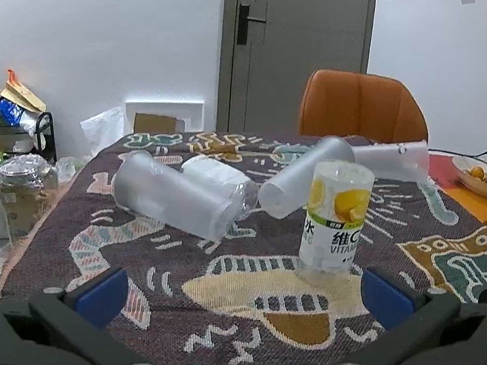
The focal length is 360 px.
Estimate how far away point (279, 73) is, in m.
1.925
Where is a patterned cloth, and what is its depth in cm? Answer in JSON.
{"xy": [164, 272], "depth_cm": 36.9}
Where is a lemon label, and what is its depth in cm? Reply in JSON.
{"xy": [333, 217], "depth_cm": 32.7}
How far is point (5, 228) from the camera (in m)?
1.395
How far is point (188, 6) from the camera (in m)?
1.707
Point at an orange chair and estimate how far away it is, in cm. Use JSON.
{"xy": [362, 104], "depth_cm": 110.3}
